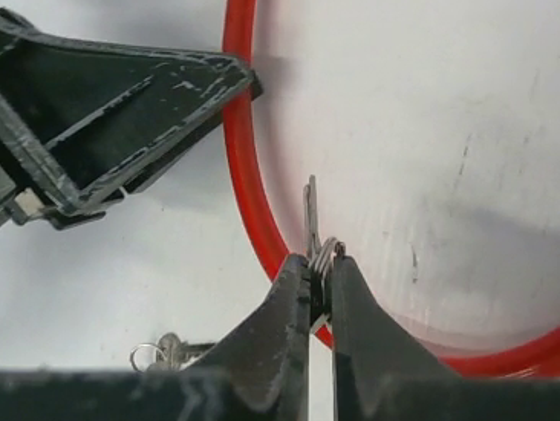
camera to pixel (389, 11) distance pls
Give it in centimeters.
22.0 centimeters
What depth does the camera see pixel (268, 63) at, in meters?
0.263 meters
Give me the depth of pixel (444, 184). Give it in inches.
7.9 inches
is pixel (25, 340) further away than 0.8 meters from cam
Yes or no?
no
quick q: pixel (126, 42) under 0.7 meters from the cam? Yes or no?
yes
